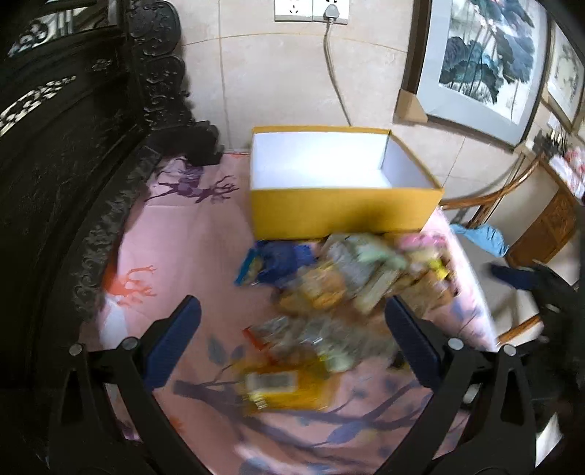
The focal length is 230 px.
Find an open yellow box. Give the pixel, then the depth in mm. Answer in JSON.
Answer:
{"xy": [343, 208], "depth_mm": 329}

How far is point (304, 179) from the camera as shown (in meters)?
0.50

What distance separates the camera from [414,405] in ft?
0.68

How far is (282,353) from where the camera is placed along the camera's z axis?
0.26 metres

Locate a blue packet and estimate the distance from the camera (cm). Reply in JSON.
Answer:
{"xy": [278, 259], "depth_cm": 29.7}

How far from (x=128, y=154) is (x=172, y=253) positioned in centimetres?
26.9

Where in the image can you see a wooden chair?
(543,232)

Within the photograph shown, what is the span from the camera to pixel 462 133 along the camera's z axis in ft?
1.84

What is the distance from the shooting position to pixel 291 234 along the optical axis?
36.7 cm

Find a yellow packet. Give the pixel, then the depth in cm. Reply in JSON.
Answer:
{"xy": [285, 387], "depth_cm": 19.7}

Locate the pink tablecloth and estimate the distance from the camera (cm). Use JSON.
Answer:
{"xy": [182, 255], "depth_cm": 35.9}

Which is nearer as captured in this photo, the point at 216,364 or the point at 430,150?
the point at 216,364

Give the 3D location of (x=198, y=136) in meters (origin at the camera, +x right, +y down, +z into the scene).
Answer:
(-0.230, -0.238, 0.482)

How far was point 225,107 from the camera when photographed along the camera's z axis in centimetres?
50.9

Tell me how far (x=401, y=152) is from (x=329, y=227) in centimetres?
25.6

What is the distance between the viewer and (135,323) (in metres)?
0.26

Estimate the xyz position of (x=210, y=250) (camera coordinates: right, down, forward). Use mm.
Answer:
(-140, 31, 371)

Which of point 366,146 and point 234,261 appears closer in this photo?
point 234,261

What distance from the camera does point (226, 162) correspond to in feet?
1.81

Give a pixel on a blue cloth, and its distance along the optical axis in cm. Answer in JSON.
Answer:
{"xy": [482, 237], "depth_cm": 71.0}

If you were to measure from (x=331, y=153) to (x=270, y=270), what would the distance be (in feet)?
1.12

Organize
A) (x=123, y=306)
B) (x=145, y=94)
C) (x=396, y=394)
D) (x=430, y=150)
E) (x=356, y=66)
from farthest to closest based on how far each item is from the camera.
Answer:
(x=430, y=150) → (x=356, y=66) → (x=145, y=94) → (x=123, y=306) → (x=396, y=394)

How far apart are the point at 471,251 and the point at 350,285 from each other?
29.30 inches
